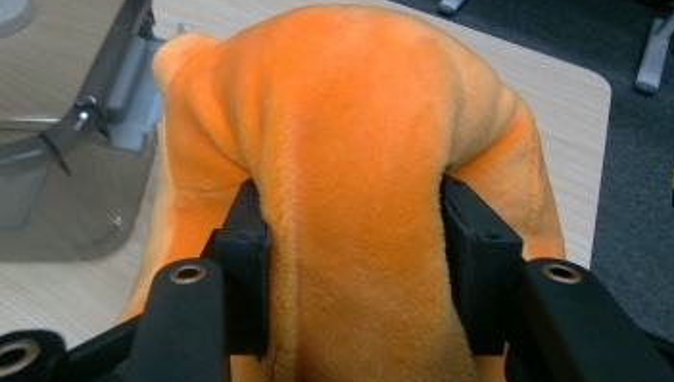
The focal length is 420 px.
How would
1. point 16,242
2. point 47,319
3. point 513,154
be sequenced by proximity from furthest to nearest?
point 16,242
point 47,319
point 513,154

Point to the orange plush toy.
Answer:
(360, 160)

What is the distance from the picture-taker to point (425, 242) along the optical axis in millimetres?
78

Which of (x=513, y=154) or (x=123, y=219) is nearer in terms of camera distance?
(x=513, y=154)

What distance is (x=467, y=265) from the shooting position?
7.4cm

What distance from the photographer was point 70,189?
19.2 cm

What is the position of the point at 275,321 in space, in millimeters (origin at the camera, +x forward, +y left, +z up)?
(76, 11, -24)

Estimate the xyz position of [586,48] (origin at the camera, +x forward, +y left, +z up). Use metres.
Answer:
(1.604, -0.941, 0.538)

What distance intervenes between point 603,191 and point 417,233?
4.371ft

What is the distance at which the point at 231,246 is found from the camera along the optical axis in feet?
0.23

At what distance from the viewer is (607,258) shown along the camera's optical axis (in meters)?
1.07

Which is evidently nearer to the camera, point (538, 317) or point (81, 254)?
point (538, 317)

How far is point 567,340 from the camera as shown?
0.06 m

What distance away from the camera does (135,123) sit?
19.8 cm

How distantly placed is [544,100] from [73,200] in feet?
1.33

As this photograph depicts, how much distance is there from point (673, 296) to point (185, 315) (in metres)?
1.29

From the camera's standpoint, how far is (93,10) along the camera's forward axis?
26.6cm

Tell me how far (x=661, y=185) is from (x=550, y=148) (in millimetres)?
1129
